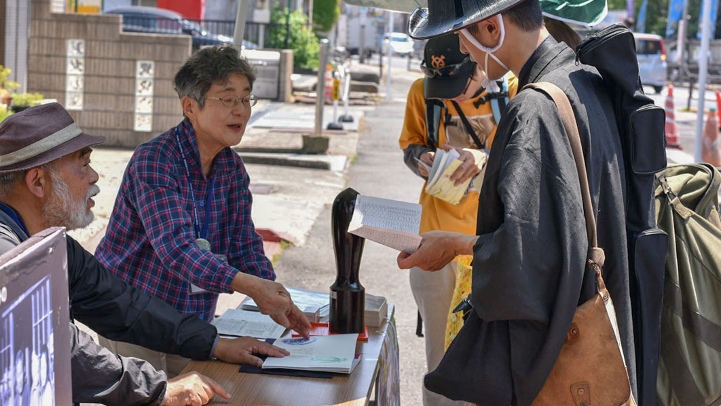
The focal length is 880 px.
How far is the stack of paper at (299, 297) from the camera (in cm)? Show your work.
Edge pixels: (242, 301), (328, 315)
Physical span ≈ 35.9 cm
Span in pixels = sqrt((328 - 242)^2 + (315 - 301)^2) = 87 px
Distance from the camera = focal length * physical span / span in pixels = 880 * 35.9 / 87 = 363.1 cm
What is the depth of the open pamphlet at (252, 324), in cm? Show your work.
Edge pixels: (210, 322), (285, 328)
Physical span ≈ 28.3 cm
Span in pixels = sqrt((285 - 210)^2 + (328 - 322)^2) = 75 px
Distance from the camera = focal length * physical span / span in pixels = 880 * 28.3 / 75 = 332.1 cm
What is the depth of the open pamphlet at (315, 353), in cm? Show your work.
Edge pixels: (265, 359), (354, 365)
Physical span ≈ 30.5 cm
Span in pixels = sqrt((354 - 265)^2 + (365 - 359)^2) = 89 px
Distance from the camera = focal length * physical span / span in pixels = 880 * 30.5 / 89 = 301.6 cm
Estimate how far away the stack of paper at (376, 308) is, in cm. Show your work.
Edge pixels: (376, 295), (376, 328)
Physical span ≈ 13.1 cm
Span in pixels = 328 - 295 = 33 px
Distance from the camera = focal length * physical span / span in pixels = 880 * 13.1 / 33 = 349.3 cm
